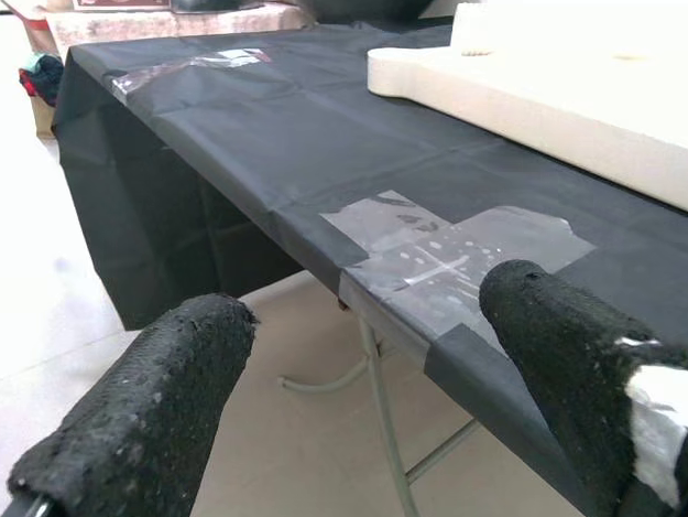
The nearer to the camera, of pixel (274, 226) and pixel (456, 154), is pixel (274, 226).
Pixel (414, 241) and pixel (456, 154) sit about 12.7 cm from each other.
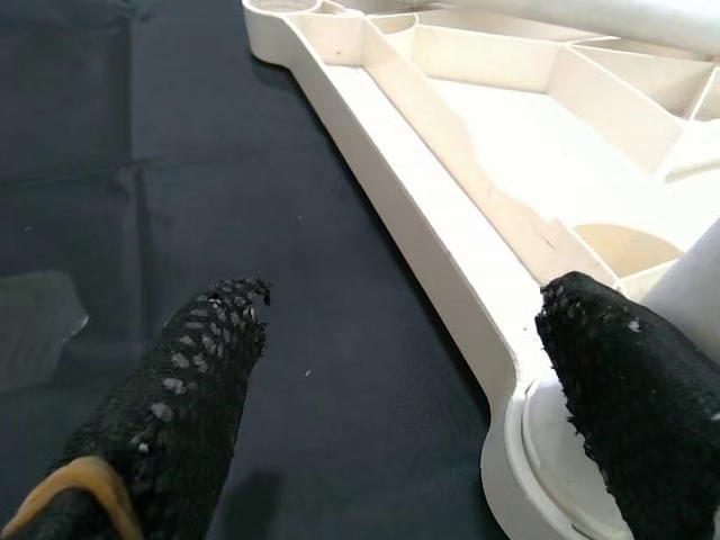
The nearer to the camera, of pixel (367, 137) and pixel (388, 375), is pixel (388, 375).
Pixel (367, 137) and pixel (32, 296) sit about 15.1 cm from each other.
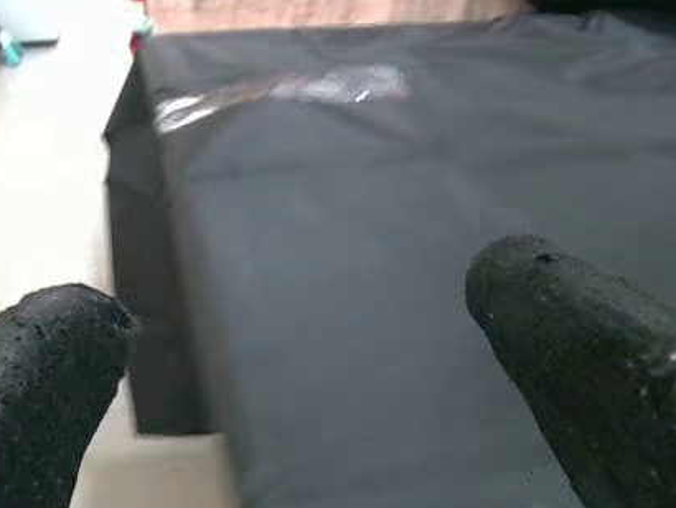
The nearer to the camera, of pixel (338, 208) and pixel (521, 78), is pixel (338, 208).
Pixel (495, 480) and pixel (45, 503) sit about 13.8 cm from each other.
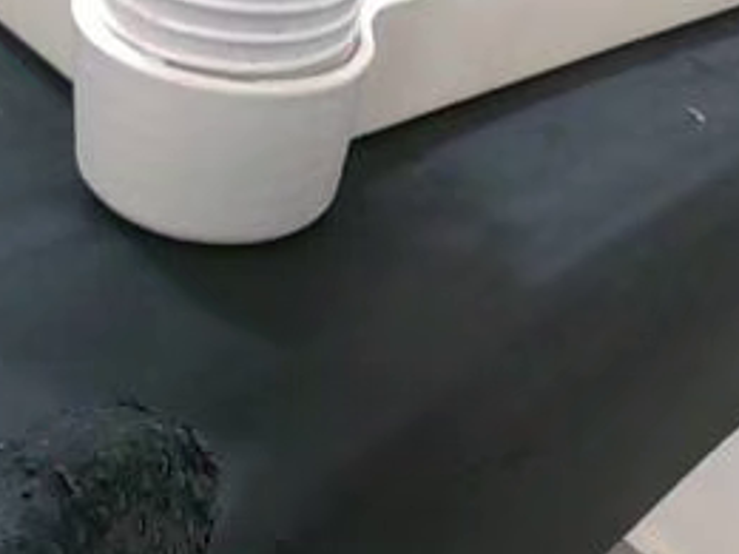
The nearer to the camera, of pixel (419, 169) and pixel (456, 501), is pixel (456, 501).
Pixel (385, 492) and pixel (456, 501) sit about 2.7 cm from each other.
